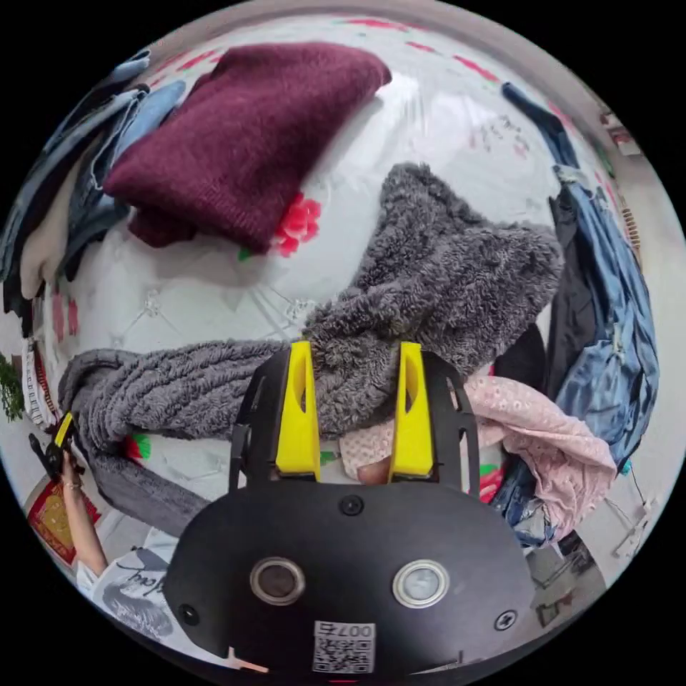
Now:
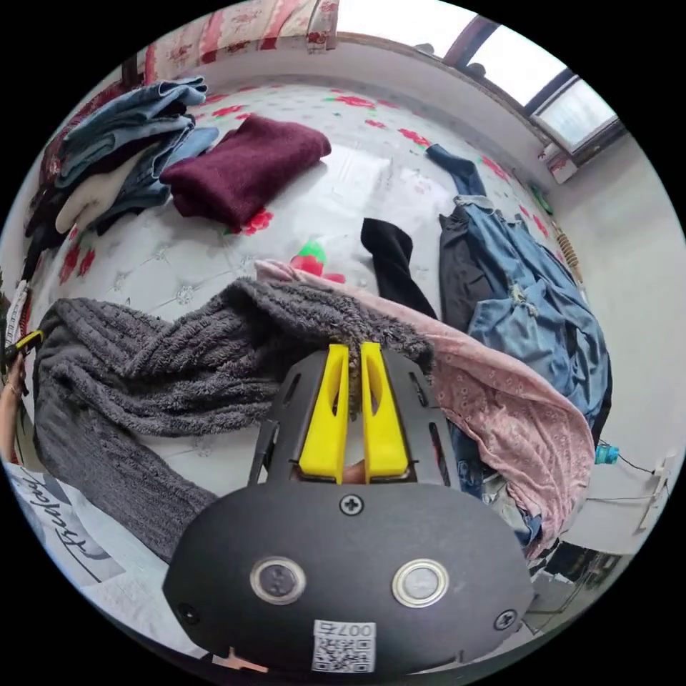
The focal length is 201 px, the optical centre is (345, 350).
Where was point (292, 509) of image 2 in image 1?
on the gripper
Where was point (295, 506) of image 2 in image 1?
on the gripper
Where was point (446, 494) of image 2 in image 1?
on the gripper
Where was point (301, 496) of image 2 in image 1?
on the gripper
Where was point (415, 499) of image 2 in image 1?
on the gripper
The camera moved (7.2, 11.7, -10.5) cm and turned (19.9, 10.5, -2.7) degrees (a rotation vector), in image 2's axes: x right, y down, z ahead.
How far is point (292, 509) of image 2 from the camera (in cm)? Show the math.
Match in image 1: it moves with the camera, so can't triangulate
Estimated depth ≈ 4.3 cm
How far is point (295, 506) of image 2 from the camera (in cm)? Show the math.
Match in image 1: it moves with the camera, so can't triangulate
Estimated depth ≈ 4.4 cm
